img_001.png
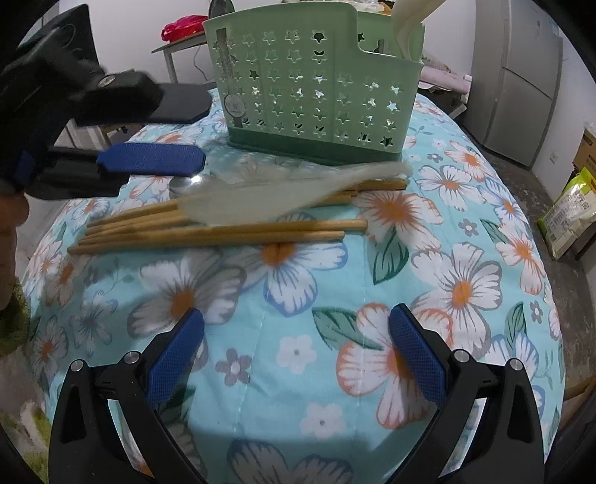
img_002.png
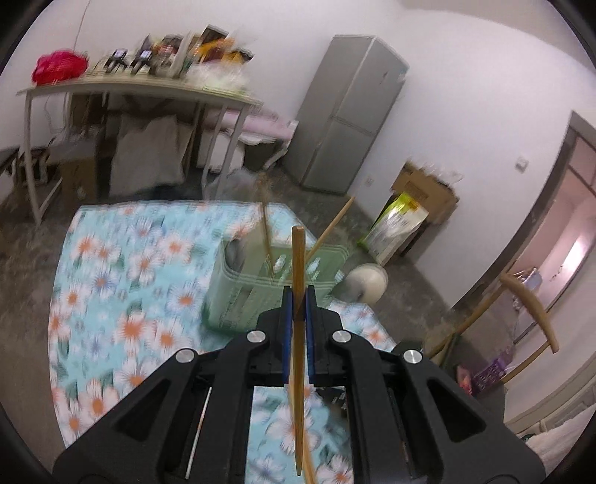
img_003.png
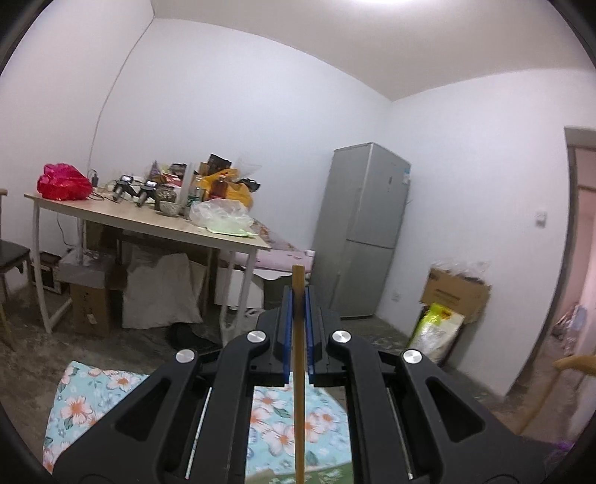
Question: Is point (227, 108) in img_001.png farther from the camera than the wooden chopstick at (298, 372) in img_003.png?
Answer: Yep.

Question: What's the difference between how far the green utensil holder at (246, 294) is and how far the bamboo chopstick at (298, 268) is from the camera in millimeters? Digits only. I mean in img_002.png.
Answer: 126

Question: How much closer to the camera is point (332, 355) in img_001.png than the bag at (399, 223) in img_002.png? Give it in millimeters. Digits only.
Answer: 1429

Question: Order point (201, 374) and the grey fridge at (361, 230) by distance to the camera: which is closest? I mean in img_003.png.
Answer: point (201, 374)

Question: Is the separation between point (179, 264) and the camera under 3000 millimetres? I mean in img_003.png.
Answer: Yep.

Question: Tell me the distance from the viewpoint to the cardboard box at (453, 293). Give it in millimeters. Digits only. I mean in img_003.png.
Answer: 1292

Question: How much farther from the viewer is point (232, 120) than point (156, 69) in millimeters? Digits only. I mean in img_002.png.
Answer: 895

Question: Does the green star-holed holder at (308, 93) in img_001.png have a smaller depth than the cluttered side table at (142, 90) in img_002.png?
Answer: Yep.

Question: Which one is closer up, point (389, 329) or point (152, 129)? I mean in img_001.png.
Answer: point (389, 329)

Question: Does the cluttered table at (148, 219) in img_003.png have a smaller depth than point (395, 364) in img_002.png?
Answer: Nope.

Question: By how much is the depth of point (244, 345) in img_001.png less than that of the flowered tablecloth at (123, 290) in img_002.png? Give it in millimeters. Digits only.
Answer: 158

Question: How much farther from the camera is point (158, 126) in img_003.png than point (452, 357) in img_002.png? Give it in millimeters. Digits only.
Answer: 1092

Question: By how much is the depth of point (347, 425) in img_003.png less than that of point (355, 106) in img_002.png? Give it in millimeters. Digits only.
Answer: 1436

